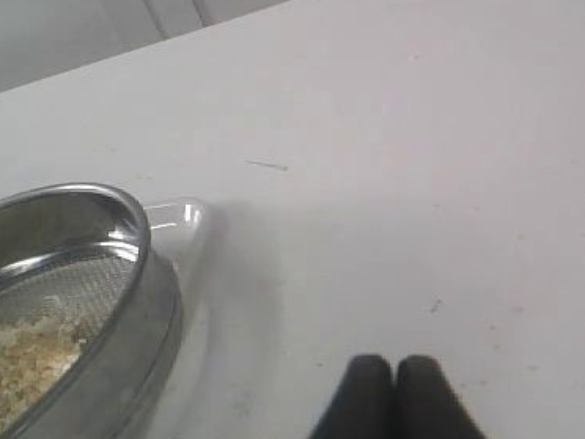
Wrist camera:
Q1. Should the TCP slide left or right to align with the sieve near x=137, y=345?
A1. left

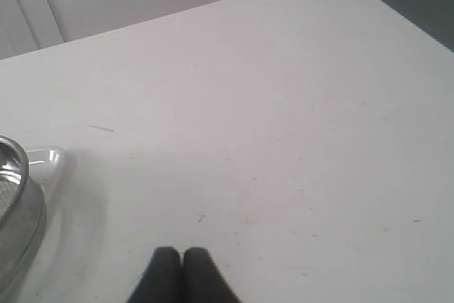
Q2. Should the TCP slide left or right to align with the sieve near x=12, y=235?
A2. left

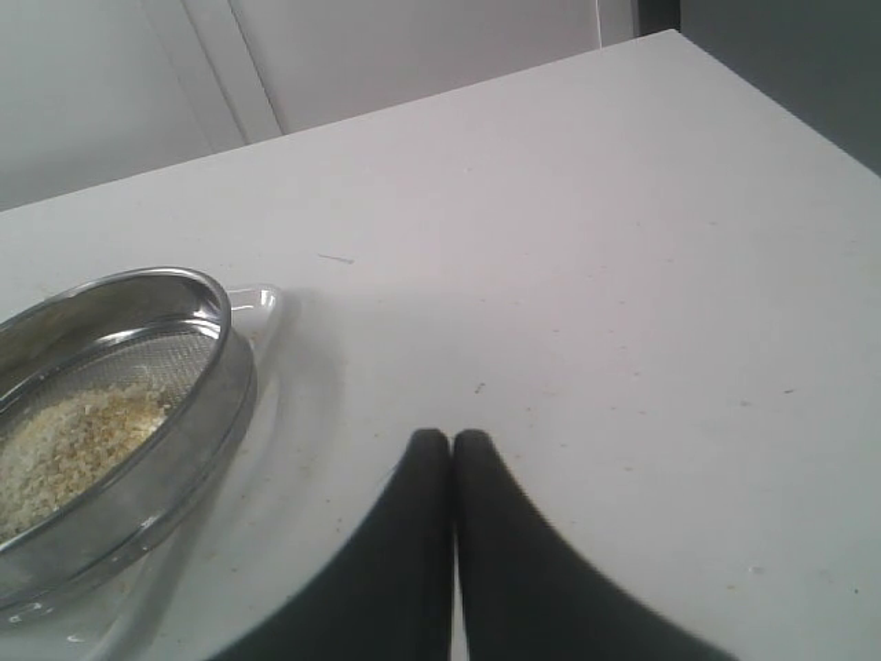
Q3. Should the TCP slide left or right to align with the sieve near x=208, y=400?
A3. left

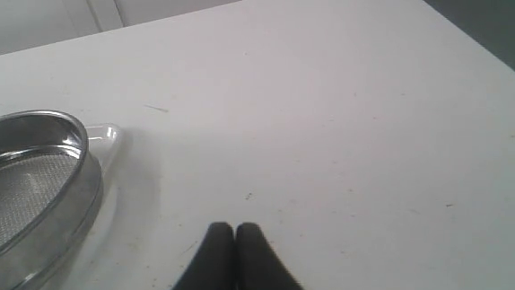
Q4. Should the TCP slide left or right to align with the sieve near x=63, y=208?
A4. left

